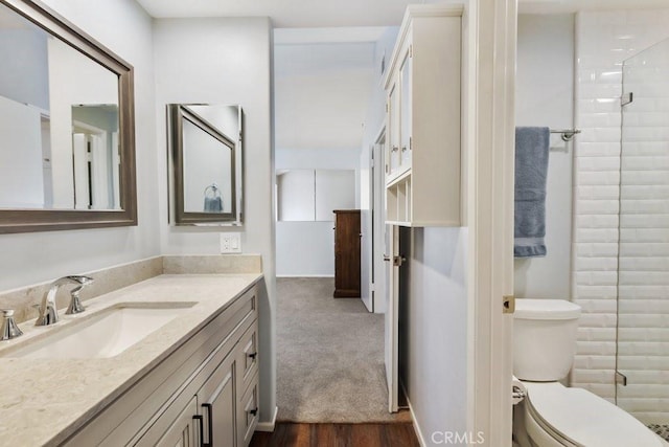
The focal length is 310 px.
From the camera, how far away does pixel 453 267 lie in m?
1.18

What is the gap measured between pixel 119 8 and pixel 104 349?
1.58 metres

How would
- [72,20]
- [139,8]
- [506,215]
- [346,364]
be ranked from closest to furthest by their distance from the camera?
[506,215]
[72,20]
[139,8]
[346,364]

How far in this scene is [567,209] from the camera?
1.73 metres

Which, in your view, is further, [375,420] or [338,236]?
[338,236]

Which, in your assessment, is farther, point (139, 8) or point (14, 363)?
point (139, 8)

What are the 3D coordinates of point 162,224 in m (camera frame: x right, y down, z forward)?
(-1.02, 0.01, 1.82)

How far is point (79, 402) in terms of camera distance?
1.83 ft

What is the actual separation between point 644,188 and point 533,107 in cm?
76

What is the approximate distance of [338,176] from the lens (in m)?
6.12

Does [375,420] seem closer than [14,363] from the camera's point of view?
No

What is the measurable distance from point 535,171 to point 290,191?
491 cm

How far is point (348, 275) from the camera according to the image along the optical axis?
15.2ft

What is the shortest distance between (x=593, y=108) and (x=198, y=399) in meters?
2.35

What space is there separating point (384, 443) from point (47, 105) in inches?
85.7

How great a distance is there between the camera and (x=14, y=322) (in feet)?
2.83

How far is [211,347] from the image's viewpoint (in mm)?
1110

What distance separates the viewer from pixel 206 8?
5.57 feet

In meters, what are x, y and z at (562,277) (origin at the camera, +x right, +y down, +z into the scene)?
(1.30, 0.31, 1.74)

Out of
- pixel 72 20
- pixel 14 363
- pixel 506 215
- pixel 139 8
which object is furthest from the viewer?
pixel 139 8

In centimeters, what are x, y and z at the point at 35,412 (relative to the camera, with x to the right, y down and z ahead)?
(-52, 33, 54)

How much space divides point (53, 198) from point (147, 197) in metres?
0.62

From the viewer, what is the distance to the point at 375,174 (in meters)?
3.49
